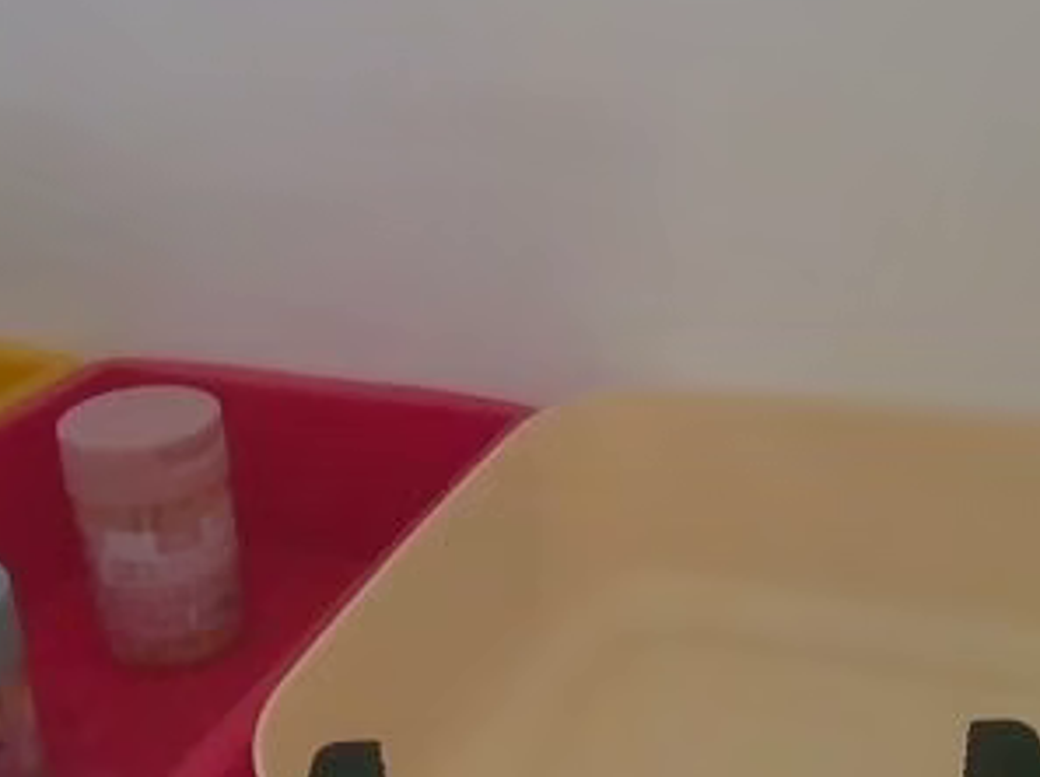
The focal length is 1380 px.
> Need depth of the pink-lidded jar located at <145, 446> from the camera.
0.413 metres
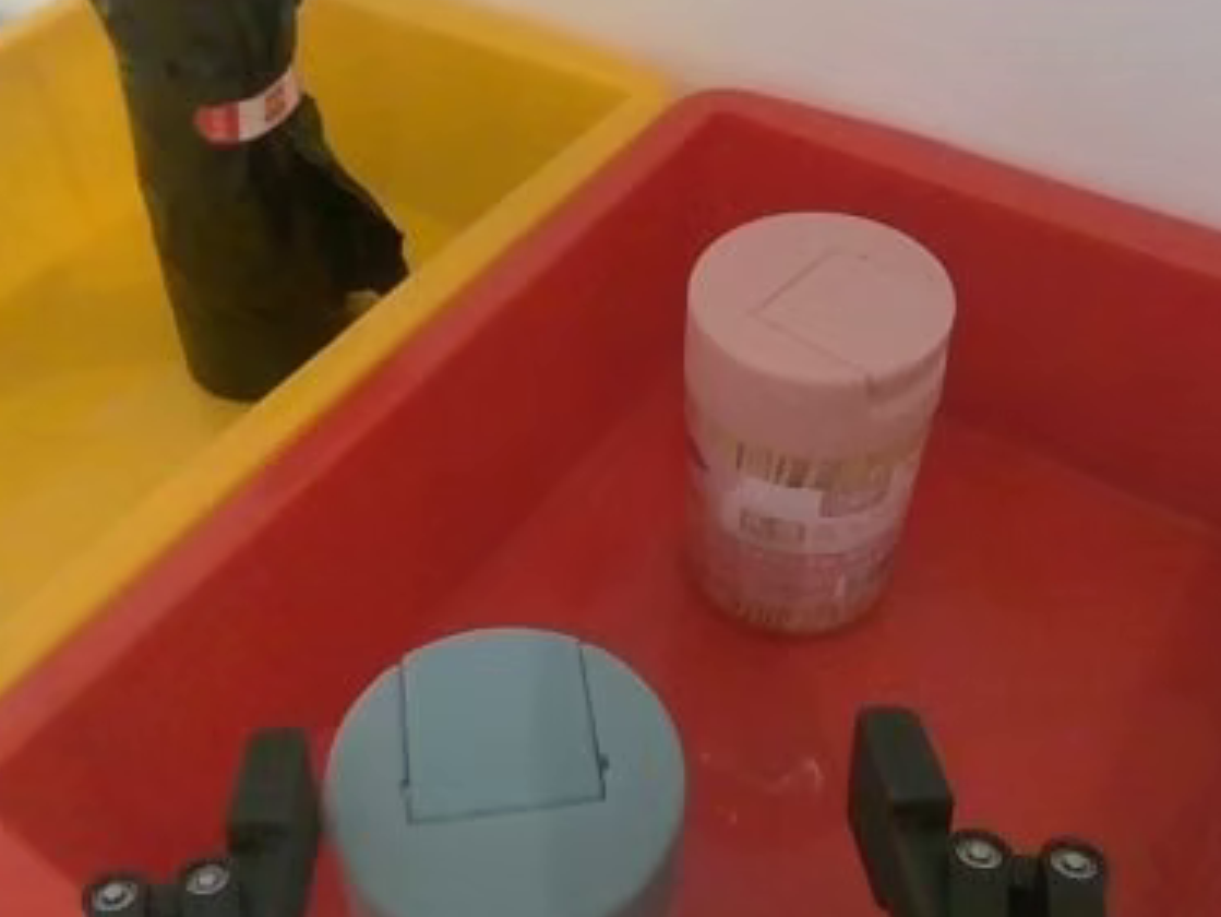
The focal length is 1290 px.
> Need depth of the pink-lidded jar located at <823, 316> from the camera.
0.237 metres
